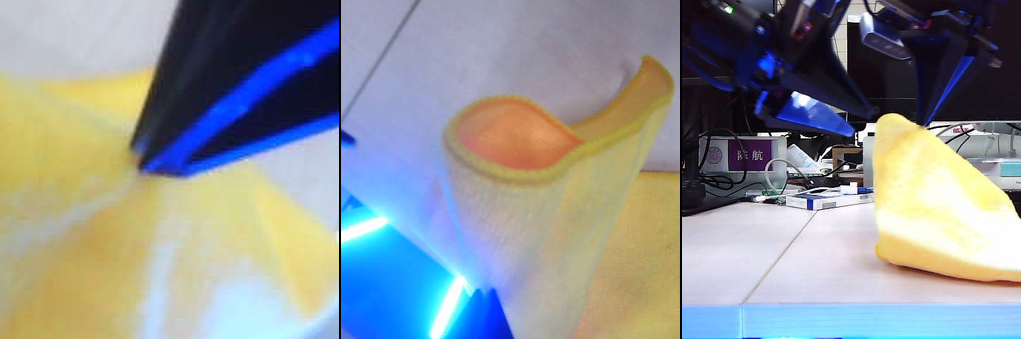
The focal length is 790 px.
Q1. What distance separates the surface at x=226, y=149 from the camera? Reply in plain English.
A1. 0.129 m or so.

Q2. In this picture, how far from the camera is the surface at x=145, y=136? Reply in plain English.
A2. It's roughly 0.129 m from the lens.

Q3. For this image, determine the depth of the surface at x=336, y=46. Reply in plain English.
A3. It's roughly 0.107 m from the lens.

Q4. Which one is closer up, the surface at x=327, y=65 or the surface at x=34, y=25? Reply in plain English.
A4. Looks like the surface at x=327, y=65.

